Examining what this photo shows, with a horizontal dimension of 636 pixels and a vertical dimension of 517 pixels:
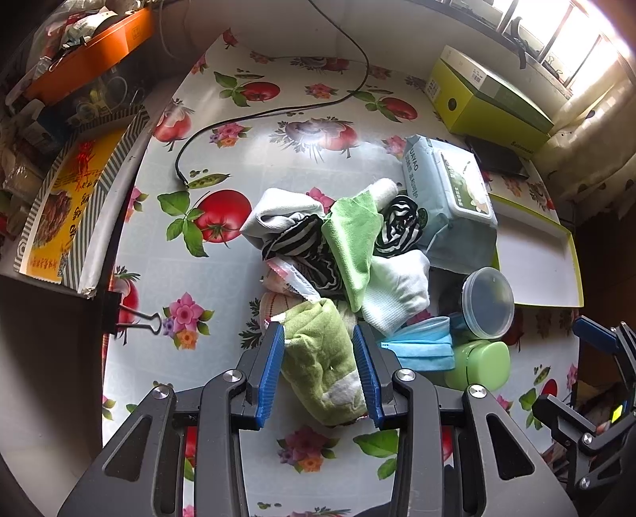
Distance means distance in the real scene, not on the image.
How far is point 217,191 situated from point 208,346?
6.94 inches

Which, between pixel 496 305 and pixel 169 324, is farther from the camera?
pixel 169 324

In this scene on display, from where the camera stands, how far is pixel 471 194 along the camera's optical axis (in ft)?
0.715

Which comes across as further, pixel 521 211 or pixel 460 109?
pixel 460 109

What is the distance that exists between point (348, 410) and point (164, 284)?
0.722ft

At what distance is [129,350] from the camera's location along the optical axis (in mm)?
201

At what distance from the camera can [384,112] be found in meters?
0.343

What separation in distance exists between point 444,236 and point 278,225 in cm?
16.3

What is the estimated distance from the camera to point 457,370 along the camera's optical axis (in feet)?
0.649

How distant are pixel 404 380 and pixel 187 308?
0.221m

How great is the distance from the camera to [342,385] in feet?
0.559

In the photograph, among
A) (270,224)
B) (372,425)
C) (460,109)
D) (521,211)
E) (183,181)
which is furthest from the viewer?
(460,109)

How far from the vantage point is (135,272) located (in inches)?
8.93

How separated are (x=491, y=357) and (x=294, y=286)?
192mm

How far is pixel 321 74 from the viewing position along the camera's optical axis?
369mm

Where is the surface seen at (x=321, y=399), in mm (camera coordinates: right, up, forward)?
(4, -101, 166)

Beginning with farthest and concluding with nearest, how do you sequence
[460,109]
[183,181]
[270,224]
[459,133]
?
1. [459,133]
2. [460,109]
3. [183,181]
4. [270,224]

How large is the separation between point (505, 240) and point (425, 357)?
0.236 m

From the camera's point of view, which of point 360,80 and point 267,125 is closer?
point 267,125

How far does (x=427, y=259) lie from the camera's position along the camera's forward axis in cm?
22.3

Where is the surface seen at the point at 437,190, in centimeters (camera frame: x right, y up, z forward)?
(12.7, 8.0, 22.4)

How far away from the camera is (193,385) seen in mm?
201

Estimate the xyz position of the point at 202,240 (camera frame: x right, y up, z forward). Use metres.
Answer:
(-0.124, 0.029, 0.247)
